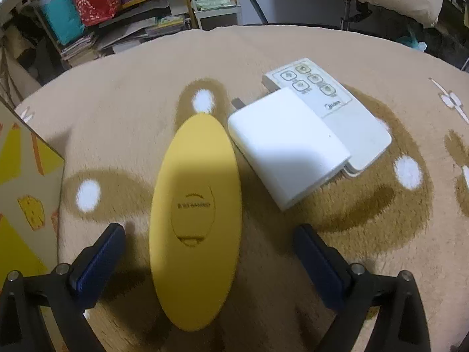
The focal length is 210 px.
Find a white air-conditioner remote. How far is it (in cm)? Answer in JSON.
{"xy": [343, 111], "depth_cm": 11.9}
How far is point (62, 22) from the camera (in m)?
0.547
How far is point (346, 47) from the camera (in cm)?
19.0
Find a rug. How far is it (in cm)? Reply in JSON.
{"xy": [130, 105], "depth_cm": 18.3}
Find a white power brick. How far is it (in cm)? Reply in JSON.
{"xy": [286, 145], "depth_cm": 10.6}
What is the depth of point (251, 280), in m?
0.097
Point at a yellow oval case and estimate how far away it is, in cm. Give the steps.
Pixel: (195, 215)
Endpoints: (149, 218), (242, 225)
Apparent size = sqrt((242 - 149)^2 + (225 - 218)^2) = 93 px
Physical size: about 5.5 cm
Distance = focal length * physical size / apparent size = 210 * 5.5 / 93 = 12.4 cm
